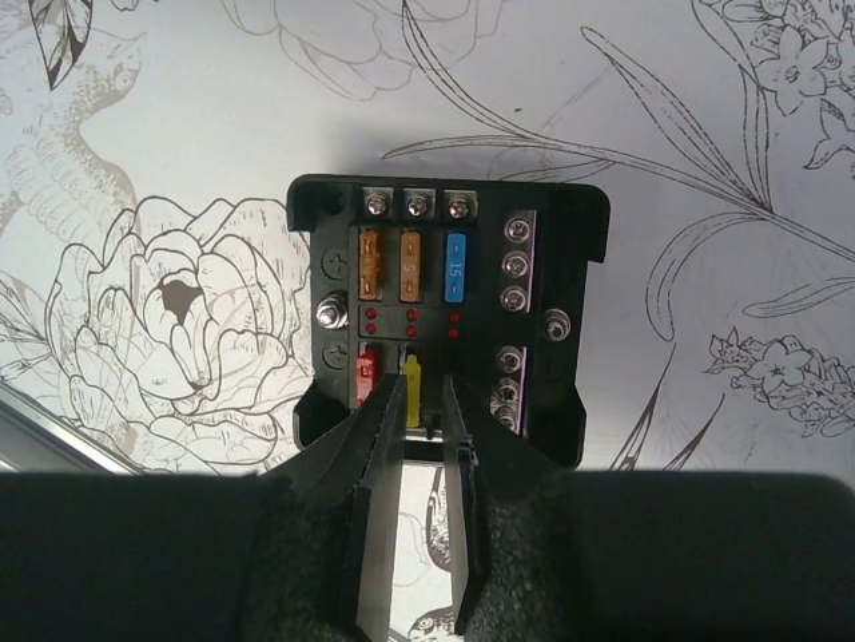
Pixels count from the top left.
whats the distance gripper tips -> the yellow fuse at pixel (x=417, y=387)
12mm
Is the gripper's aim off the blue fuse at pixel (x=456, y=244) by no more than 10mm? True or false?
False
the fuse box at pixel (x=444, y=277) less than 83mm from the end effector fingertips
True or false?
True
How far away from the viewer does the blue fuse at pixel (x=456, y=244) sit?
148mm
